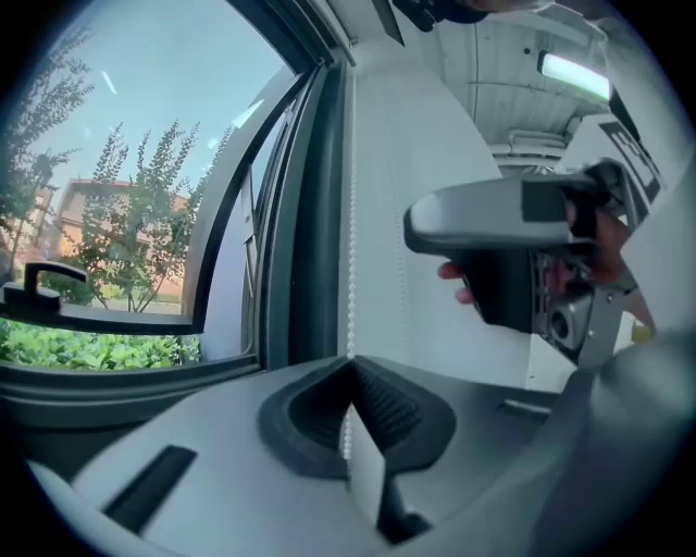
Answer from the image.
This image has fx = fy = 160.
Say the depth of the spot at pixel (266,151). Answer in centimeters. 28.2
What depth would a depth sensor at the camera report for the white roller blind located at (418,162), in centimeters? 20.1
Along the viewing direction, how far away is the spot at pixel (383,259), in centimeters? 20.8
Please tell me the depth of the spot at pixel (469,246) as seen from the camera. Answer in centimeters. 7.0
